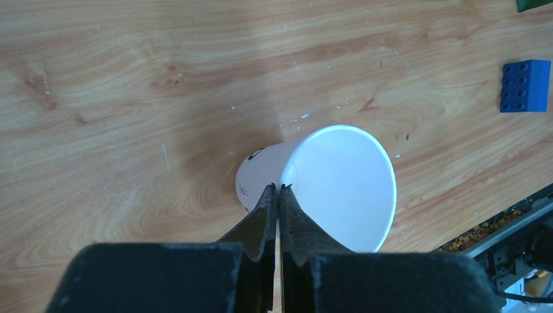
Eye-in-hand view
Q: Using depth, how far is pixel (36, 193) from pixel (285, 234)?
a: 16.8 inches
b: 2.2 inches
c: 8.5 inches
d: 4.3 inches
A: c
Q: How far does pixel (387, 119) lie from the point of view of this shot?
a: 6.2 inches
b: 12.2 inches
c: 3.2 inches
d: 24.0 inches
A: b
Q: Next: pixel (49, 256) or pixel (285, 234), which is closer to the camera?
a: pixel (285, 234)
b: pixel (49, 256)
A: a
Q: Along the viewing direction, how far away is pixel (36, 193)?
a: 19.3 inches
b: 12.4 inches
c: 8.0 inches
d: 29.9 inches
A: c
